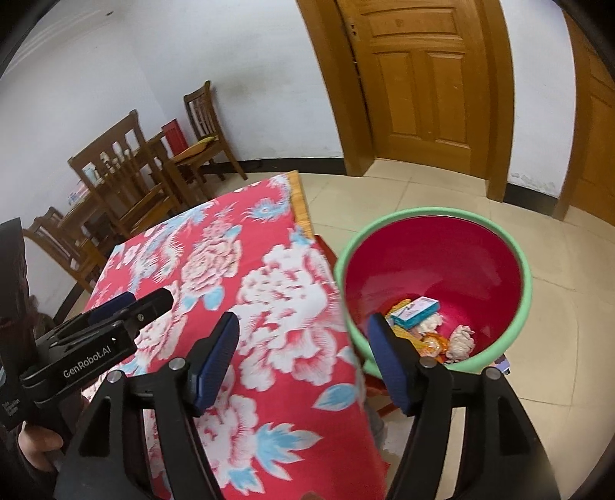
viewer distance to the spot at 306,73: 1.033m
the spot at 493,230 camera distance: 0.236m
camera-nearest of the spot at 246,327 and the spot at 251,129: The spot at 246,327
